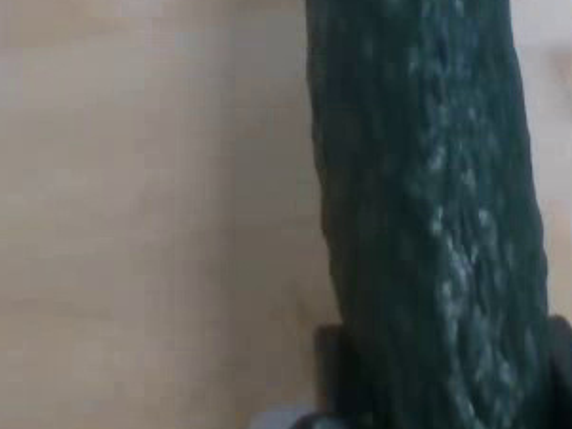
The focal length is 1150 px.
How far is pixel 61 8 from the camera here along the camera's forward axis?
0.935ft

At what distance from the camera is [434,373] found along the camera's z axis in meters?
0.152

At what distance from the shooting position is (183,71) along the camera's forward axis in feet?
0.926

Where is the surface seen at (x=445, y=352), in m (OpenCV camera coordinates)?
(0.021, 0.018, 0.153)

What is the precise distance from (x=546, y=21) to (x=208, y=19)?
8.6cm

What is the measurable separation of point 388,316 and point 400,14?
43 millimetres

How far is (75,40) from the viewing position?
0.926ft

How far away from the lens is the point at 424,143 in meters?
0.159

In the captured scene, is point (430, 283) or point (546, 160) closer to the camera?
point (430, 283)

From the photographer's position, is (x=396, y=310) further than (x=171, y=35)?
No

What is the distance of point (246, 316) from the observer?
0.261m

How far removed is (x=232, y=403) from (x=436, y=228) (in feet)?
0.361

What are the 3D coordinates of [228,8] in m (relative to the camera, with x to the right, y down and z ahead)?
(-0.014, -0.052, 0.289)

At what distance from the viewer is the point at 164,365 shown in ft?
0.839

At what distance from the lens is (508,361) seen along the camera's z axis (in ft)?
0.508

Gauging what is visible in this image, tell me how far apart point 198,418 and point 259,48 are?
9.4 centimetres

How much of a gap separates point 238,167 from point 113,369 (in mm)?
57

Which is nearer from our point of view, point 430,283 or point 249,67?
point 430,283

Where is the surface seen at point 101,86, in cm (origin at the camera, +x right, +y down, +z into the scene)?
(-4.5, -3.1, 27.9)

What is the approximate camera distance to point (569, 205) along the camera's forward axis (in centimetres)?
27.9
